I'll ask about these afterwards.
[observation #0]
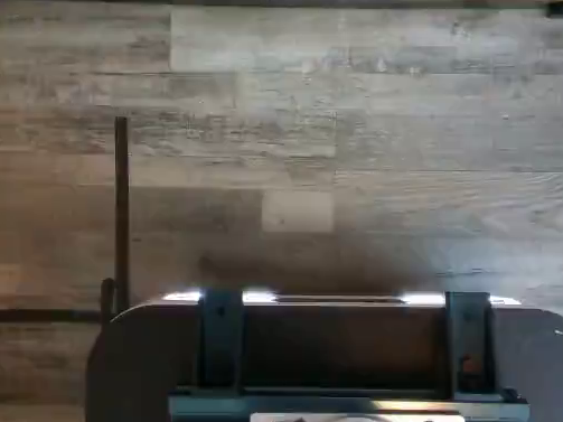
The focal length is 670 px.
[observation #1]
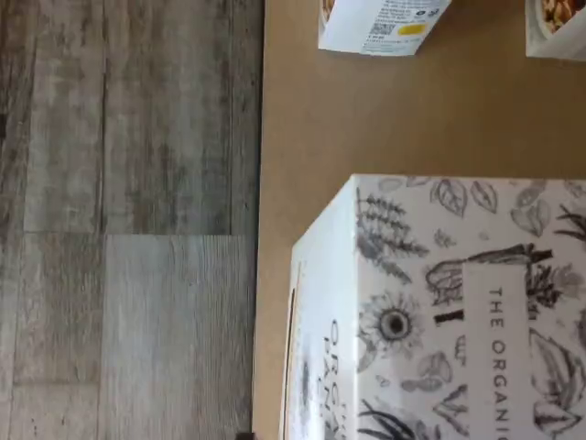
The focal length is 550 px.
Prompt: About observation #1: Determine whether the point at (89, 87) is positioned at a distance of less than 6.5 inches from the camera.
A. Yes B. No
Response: B

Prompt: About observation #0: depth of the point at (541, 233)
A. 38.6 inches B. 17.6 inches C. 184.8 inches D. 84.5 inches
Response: A

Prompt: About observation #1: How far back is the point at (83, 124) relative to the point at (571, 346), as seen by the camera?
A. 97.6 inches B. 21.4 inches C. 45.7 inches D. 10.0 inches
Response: D

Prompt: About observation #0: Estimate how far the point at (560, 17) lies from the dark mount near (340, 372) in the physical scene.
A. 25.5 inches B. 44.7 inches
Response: A

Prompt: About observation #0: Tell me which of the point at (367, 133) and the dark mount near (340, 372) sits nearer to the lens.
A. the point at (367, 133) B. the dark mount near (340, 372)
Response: B

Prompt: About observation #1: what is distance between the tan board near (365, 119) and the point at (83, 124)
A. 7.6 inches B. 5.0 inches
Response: A

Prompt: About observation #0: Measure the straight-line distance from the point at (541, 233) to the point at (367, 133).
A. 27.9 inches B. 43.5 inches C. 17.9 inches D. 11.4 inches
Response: D

